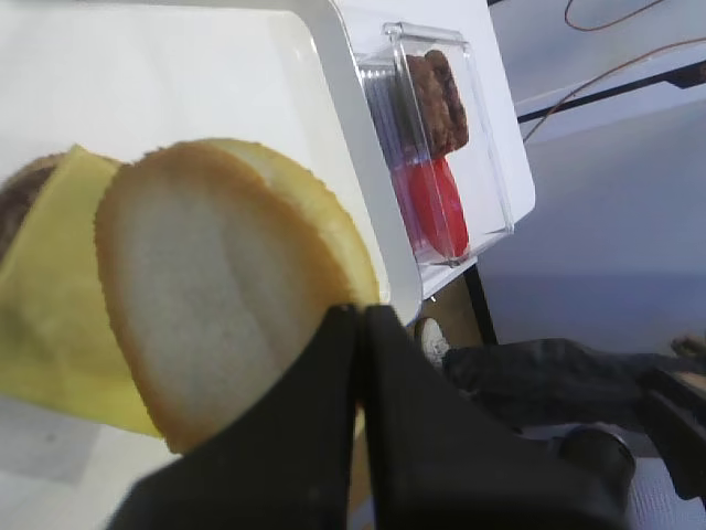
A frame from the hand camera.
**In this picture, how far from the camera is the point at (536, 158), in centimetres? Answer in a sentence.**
Measured from the camera, the point at (536, 158) is 171.8 cm away.

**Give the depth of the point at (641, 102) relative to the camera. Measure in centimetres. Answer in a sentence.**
From the viewpoint of this photo, the point at (641, 102) is 99.9 cm away.

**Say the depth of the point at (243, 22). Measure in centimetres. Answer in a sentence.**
From where the picture was taken, the point at (243, 22) is about 34.0 cm away.

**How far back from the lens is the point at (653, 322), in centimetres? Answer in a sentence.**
The point at (653, 322) appears at a camera distance of 172.7 cm.

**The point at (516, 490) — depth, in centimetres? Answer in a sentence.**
The distance between the lens and the point at (516, 490) is 5.2 cm.

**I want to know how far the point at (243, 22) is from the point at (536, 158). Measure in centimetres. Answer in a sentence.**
The segment joining the point at (243, 22) and the point at (536, 158) has a length of 152.7 cm.

